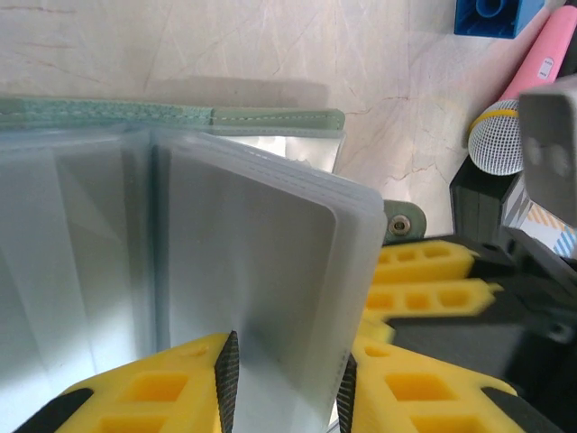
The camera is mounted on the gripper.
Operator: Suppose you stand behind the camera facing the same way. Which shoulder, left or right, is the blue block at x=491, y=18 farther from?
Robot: left
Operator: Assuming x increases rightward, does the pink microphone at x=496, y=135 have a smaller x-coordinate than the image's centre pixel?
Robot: no
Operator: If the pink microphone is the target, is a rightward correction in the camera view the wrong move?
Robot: no
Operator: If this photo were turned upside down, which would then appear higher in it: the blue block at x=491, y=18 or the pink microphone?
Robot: the pink microphone
